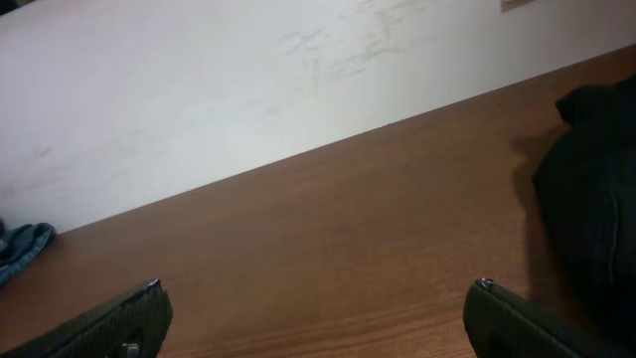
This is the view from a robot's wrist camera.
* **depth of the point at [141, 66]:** 55.5cm
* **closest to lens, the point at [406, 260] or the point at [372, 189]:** the point at [406, 260]
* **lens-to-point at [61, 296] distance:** 48.0cm
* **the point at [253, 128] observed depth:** 61.3cm
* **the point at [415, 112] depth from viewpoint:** 60.7cm
